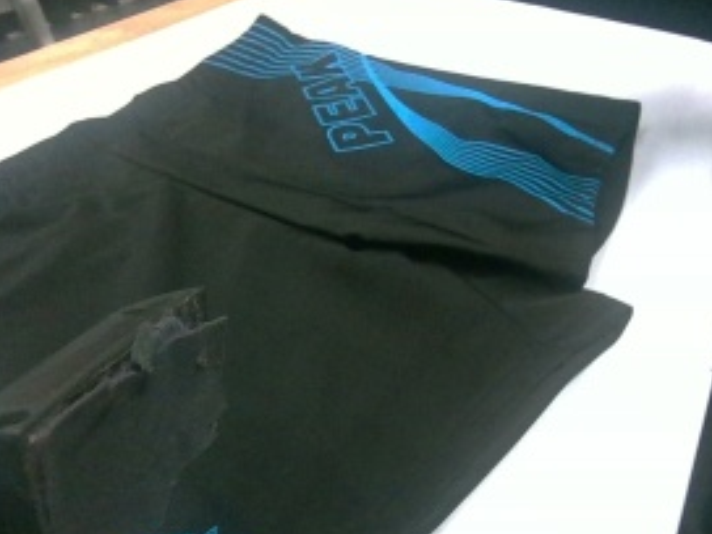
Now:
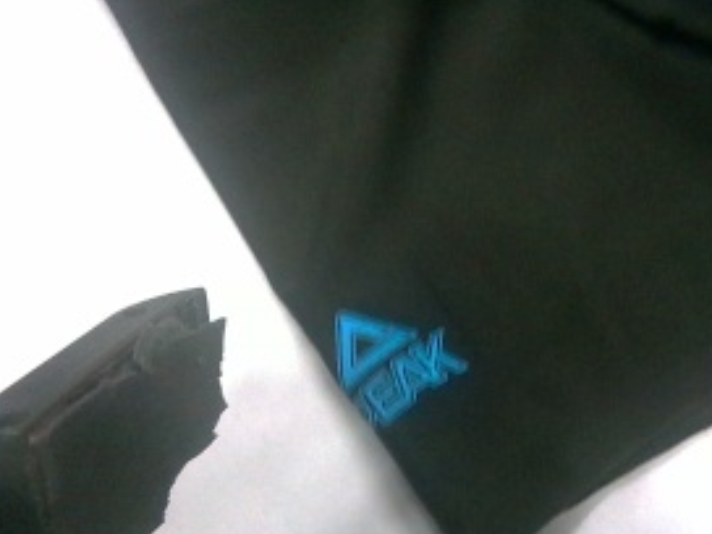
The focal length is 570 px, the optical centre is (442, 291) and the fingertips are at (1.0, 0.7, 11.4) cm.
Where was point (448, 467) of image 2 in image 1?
out of view
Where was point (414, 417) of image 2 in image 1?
out of view
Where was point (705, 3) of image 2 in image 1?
[378, 217]
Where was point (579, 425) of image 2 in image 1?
out of view
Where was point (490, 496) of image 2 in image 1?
out of view
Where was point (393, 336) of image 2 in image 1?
out of view
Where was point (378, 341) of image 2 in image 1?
out of view
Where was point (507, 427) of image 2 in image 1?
out of view
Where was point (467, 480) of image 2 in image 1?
out of view
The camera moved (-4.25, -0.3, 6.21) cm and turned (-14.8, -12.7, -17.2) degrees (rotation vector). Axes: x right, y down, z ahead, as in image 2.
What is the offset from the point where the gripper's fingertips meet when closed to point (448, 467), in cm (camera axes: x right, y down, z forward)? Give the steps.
Match in image 1: out of view, so can't triangulate
Depth: about 13.0 cm
Right of the camera = (x - centre x) * depth / focal length = (448 - 442) * 13.0 / 570 = 0.1 cm
Down from the camera = (y - centre y) * depth / focal length = (467 - 291) * 13.0 / 570 = 4.0 cm
From the fingertips = (right, down, depth) - fingertips = (0.1, 4.0, 13.0) - (1.0, 0.7, 11.4) = (-0.9, 3.3, 1.6) cm
Would the fingertips close on that exact spot? no
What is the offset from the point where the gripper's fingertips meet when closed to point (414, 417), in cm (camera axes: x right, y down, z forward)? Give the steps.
Match in image 1: out of view, so can't triangulate
Depth: about 13.4 cm
Right of the camera = (x - centre x) * depth / focal length = (414 - 442) * 13.4 / 570 = -0.7 cm
Down from the camera = (y - centre y) * depth / focal length = (417 - 291) * 13.4 / 570 = 3.0 cm
From the fingertips = (right, down, depth) - fingertips = (-0.7, 3.0, 13.4) - (1.0, 0.7, 11.4) = (-1.7, 2.3, 2.0) cm
Would the fingertips close on that exact spot? no
